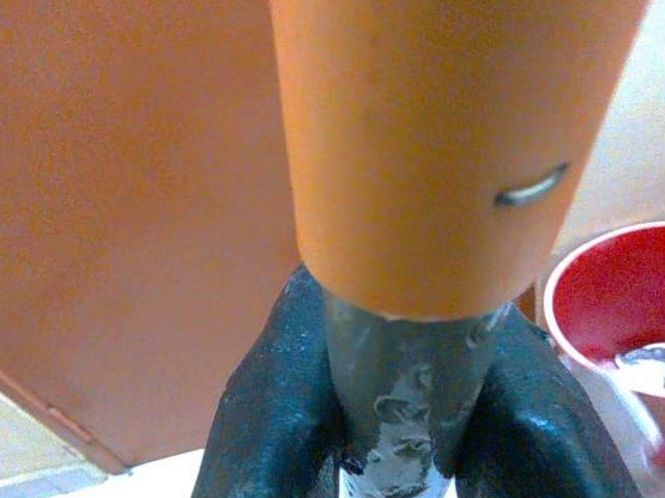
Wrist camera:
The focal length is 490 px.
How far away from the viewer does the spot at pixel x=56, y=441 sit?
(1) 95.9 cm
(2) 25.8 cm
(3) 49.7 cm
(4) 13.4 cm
1

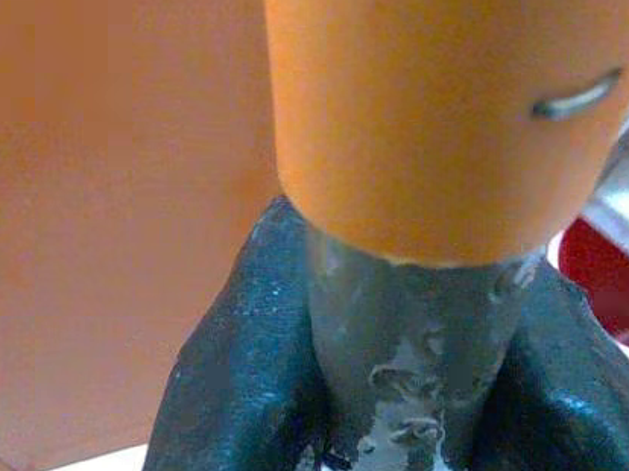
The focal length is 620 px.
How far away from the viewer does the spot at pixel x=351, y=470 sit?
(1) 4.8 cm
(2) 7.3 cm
2

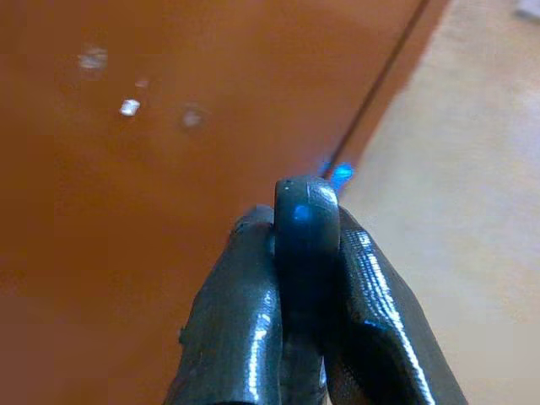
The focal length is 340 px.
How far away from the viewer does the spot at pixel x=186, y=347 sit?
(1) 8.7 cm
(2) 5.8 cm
2

